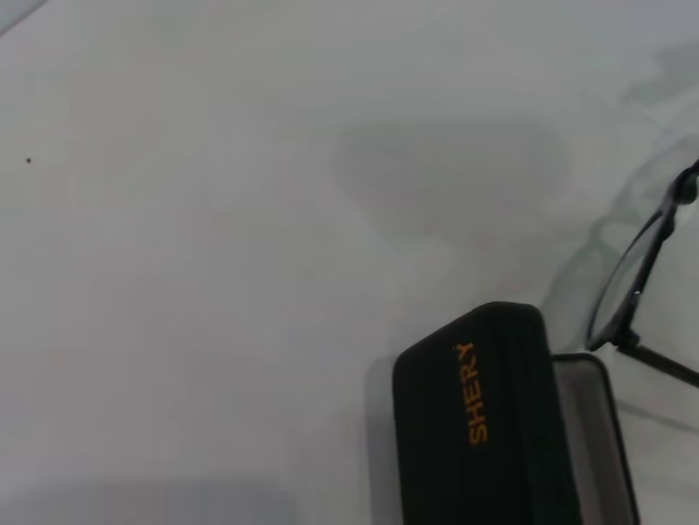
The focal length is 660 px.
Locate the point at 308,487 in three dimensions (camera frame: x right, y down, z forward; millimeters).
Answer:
(-12, 77, 231)

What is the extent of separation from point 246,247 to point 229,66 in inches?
3.92

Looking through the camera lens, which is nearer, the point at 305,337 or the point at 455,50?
the point at 305,337

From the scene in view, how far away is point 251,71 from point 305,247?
0.324 feet

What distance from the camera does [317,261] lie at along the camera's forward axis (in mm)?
265

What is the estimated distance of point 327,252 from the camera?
10.52 inches

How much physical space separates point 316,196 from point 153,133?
7.8 cm

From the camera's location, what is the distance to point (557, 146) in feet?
0.954

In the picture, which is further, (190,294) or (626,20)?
(626,20)

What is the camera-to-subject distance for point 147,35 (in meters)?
0.325

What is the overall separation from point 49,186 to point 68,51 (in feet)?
0.261

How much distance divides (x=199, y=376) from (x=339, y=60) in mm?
165

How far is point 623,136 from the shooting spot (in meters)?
0.293

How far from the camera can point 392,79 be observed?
12.25 inches

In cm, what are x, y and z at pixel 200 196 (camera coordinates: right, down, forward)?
(-5.9, -2.9, 27.8)

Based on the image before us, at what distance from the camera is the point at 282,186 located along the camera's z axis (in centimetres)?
28.0

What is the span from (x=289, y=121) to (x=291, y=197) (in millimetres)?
41

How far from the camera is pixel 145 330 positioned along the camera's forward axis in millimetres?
254

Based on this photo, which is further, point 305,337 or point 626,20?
point 626,20

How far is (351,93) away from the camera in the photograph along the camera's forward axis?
0.307 m

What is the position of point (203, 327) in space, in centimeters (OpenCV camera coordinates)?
(-5.3, 2.4, 25.4)
